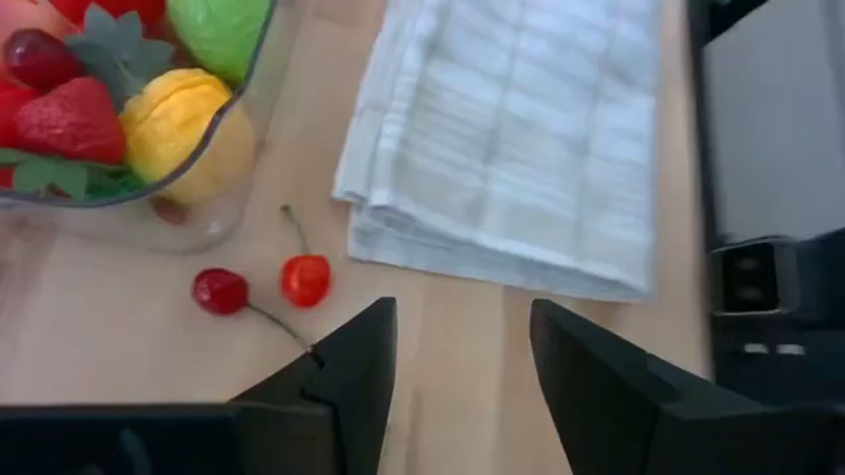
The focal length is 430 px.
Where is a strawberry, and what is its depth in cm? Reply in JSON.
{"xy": [69, 127], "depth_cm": 15.7}
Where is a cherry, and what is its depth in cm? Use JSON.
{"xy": [42, 63], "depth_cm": 16.8}
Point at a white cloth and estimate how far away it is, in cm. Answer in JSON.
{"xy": [494, 178], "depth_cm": 23.8}
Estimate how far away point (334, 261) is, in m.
0.224
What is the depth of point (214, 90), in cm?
18.9
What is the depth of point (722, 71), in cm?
31.6
